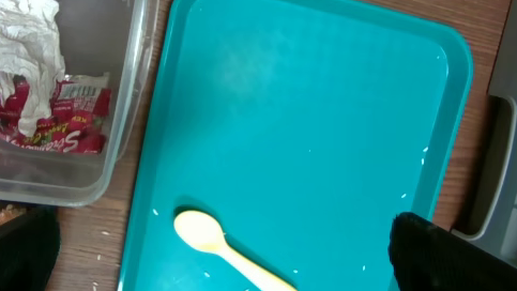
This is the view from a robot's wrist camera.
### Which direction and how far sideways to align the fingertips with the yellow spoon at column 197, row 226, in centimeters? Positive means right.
-2.6

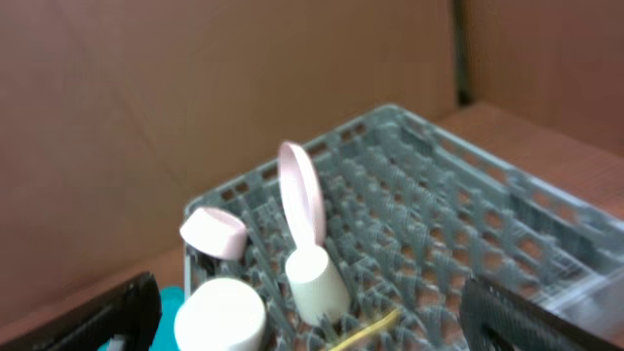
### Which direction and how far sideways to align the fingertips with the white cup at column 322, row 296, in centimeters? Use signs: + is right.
+1.5

